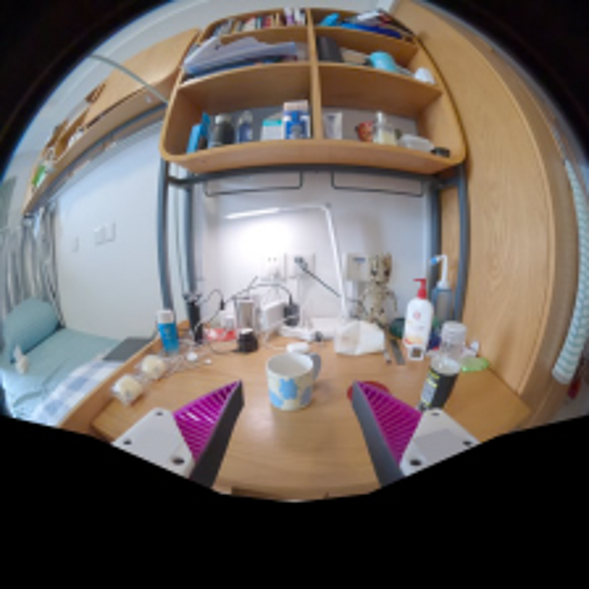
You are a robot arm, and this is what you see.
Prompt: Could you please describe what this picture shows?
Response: A fisheye view shows a two-fingered gripper before a wooden desk holding a patterned mug, bottles, cables and a lit lamp, with shelves above and a bed to the left.

Prompt: the depth at the cup at <290, 377>? Tell me briefly.
Response: The camera is 356 mm from the cup at <290, 377>.

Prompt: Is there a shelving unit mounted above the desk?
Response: Yes, there is.

Prompt: Could you tell me the width of the cup at <290, 377>? Tell me briefly.
Response: It measures about 76 mm.

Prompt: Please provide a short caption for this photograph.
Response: A gripper with magenta ribbed fingers reaches over a cluttered wooden desk.

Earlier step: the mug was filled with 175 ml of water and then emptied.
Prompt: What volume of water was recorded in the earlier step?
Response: 175 ml

